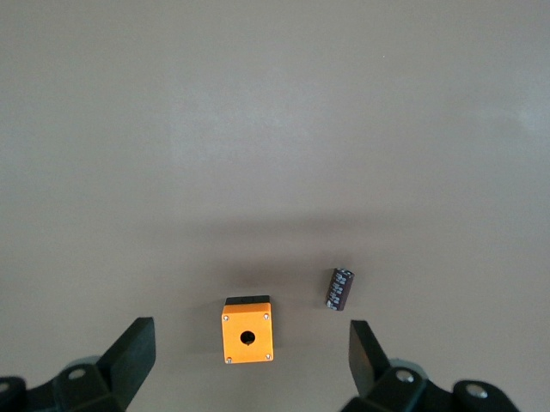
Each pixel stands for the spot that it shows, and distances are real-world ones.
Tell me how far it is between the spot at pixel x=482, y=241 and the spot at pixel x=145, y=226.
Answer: It's about 0.549 metres.
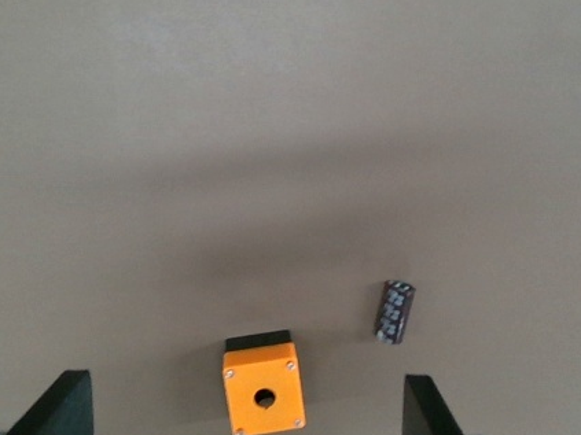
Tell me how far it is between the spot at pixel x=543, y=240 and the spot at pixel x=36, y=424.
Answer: It's about 0.572 metres.
